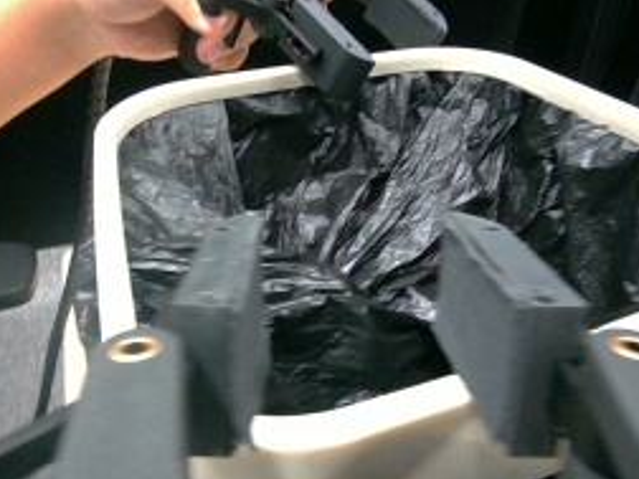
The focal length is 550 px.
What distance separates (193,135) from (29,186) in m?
1.28

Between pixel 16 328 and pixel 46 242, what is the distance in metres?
0.23

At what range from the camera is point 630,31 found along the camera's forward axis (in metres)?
1.54

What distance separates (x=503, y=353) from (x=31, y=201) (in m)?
1.48

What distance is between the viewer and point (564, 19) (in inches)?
62.77

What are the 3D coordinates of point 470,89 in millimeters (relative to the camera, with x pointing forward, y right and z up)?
(238, 65, 65)

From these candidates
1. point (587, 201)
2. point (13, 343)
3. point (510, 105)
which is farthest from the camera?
point (13, 343)

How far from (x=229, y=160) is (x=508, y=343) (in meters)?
0.18

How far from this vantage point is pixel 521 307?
68 millimetres

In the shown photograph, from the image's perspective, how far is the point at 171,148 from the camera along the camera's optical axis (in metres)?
0.22

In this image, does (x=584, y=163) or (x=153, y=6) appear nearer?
(x=584, y=163)

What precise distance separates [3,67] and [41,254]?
130.6cm

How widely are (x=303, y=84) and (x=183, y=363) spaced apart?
187mm

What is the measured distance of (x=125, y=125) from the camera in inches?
7.93

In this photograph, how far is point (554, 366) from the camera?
70 mm

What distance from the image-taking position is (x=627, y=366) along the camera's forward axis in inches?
2.48

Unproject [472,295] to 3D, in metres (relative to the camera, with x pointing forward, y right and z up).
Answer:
(0.080, 0.022, -0.008)

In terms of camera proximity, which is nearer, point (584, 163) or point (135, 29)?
point (584, 163)

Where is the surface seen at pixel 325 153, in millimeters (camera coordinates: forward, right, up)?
(241, 3, 38)

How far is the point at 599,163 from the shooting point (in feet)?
0.64

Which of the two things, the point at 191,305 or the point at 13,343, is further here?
the point at 13,343

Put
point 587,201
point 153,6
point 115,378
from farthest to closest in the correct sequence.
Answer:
point 153,6 > point 587,201 > point 115,378

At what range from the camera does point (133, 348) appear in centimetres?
6.9
